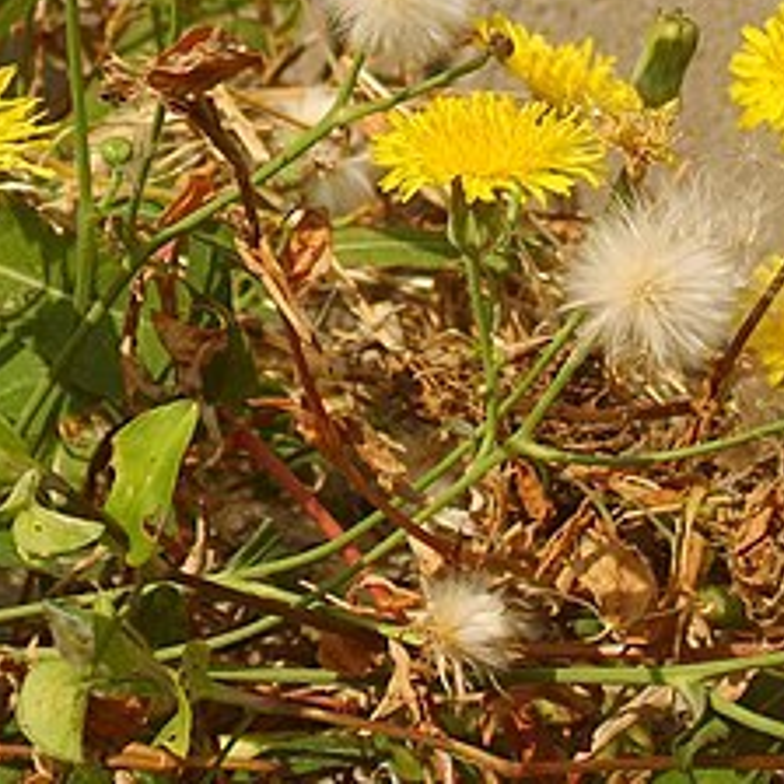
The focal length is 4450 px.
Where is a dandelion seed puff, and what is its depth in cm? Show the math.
Pixel: (659, 281)
Endpoints: (631, 369), (694, 183)
Size in pixels = sqrt((694 - 631)^2 + (369 - 183)^2) = 196 px
Physical size: about 3.1 cm
Distance = focal length * physical size / size in pixels = 4450 * 3.1 / 196 = 70.4 cm
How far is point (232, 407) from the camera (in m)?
0.76
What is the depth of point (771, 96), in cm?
70.7
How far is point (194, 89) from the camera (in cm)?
68.0
